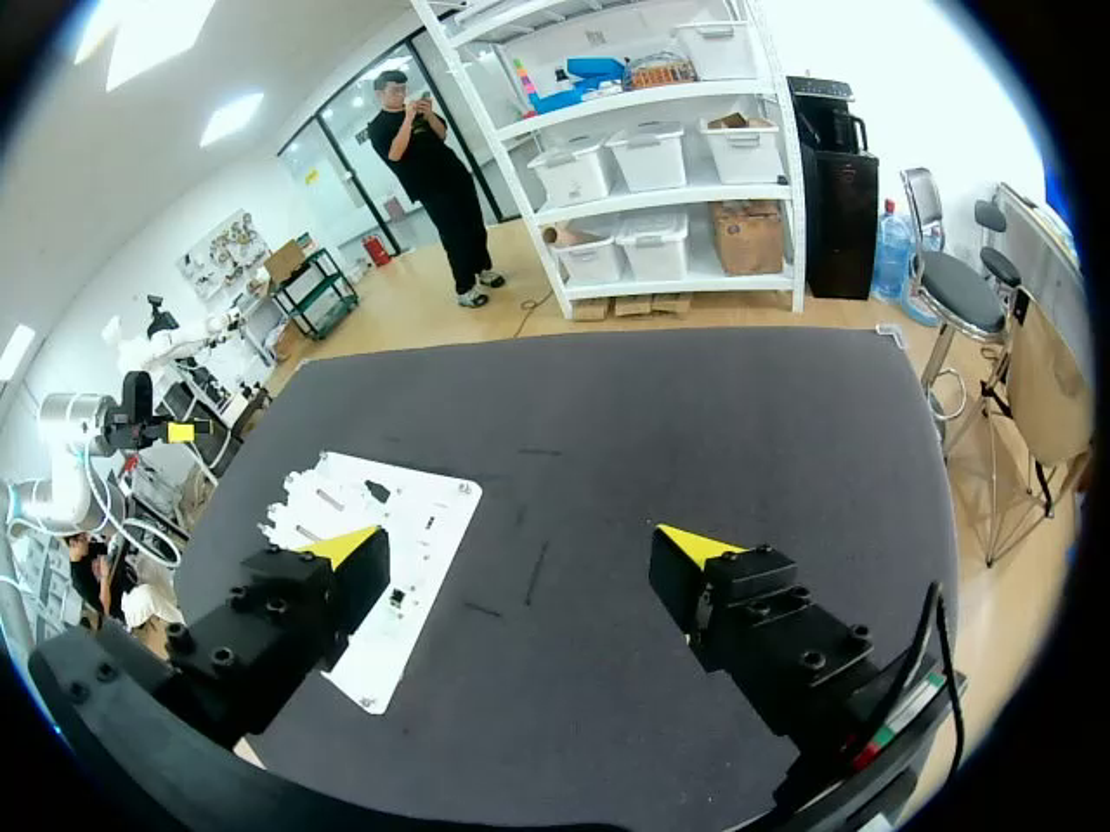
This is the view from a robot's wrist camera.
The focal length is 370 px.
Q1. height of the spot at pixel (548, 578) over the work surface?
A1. About 0 millimetres.

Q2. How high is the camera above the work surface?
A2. About 278 millimetres.

